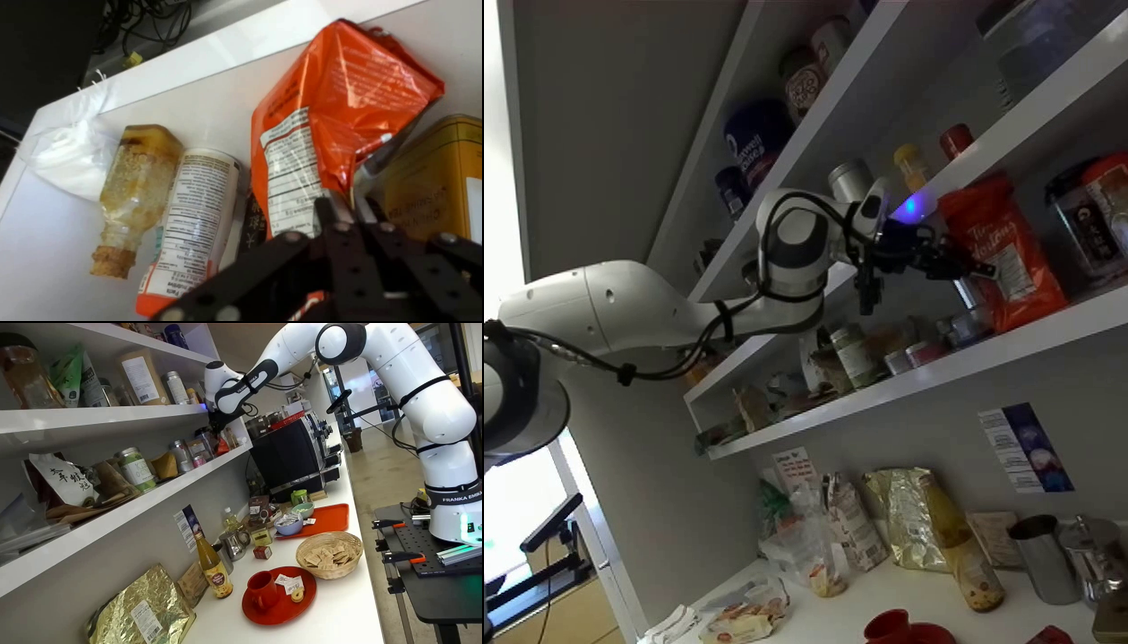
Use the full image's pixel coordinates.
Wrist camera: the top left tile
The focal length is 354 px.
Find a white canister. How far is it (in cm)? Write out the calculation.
Location: (192, 217)
Endpoints: (163, 227), (225, 247)
Size in pixels = sqrt((225 - 163)^2 + (247 - 227)^2) = 65 px
True size: about 5.1 cm
Distance from the camera = focal length * true size / size in pixels = 354 * 5.1 / 65 = 27.8 cm
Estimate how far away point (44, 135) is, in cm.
31.9
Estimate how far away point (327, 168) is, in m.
0.156
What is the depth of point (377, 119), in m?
0.158
